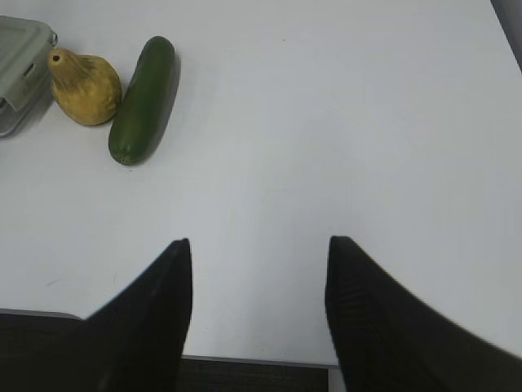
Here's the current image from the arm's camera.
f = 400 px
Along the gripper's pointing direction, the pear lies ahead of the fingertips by 12 inches.
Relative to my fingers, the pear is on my left.
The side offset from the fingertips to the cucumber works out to 4 inches to the left.
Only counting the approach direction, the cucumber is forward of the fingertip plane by 11 inches.
